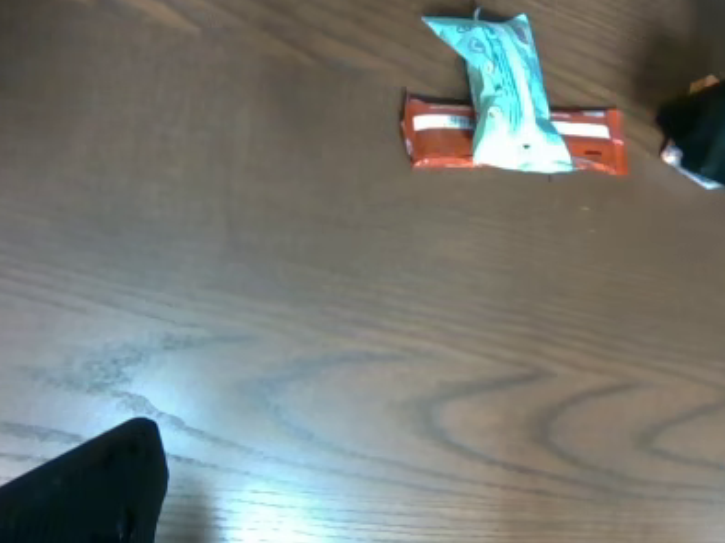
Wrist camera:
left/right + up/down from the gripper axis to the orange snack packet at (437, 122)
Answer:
Left 0.5 cm, down 3.4 cm
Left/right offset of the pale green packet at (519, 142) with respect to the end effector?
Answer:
Right 4.8 cm
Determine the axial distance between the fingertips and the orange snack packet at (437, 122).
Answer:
Around 33.2 cm
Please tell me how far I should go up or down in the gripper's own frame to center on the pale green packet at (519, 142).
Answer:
Down 3.7 cm
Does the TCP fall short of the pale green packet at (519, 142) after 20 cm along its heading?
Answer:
Yep
